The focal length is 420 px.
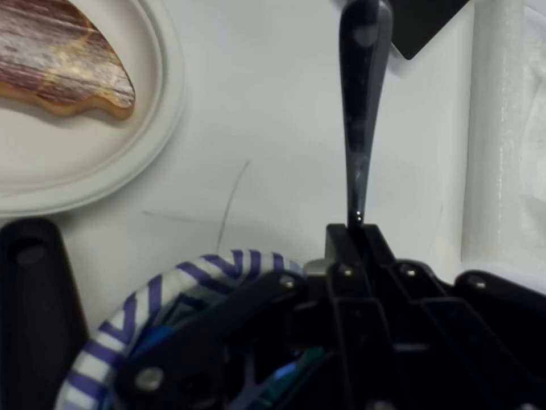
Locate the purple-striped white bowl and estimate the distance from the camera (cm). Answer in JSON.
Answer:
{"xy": [153, 296], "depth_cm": 14.6}

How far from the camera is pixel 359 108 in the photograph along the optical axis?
0.146 metres

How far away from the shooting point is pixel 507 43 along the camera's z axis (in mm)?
315

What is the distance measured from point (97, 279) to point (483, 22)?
13.49 inches

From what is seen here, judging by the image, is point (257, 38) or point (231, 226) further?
point (257, 38)

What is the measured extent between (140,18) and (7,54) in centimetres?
6.8

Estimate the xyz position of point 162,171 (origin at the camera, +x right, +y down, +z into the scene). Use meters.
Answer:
(-0.058, -0.017, 0.220)

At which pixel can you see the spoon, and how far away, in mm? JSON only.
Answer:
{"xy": [365, 68], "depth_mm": 140}

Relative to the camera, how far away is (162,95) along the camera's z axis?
0.215 m

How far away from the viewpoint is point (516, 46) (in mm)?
316

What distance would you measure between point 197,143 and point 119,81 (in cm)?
5.0

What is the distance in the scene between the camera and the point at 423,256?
0.901 feet

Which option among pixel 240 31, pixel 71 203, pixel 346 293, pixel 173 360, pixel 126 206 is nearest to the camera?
pixel 173 360

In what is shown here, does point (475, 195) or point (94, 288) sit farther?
point (475, 195)

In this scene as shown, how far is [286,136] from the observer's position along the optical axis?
25.4 cm

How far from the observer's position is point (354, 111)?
0.148 m

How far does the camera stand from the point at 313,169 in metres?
0.256

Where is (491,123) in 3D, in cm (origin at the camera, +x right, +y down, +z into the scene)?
(15.7, -5.8, 30.0)

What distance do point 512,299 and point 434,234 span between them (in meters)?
0.177
